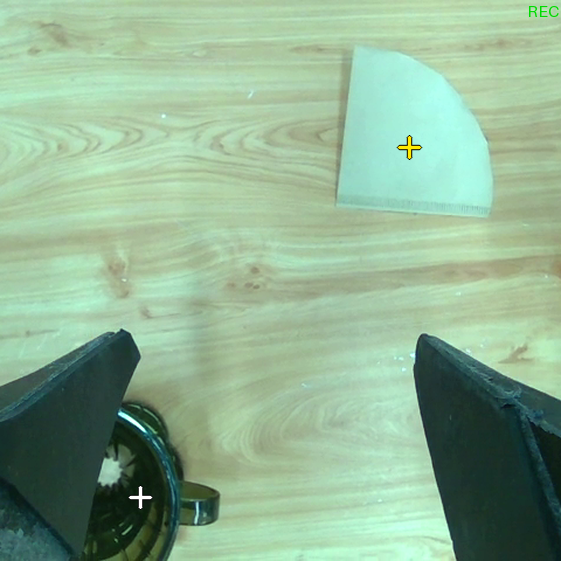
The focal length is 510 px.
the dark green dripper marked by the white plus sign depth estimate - 29 cm
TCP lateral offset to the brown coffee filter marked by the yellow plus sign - right: 10 cm
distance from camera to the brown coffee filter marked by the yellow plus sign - 36 cm
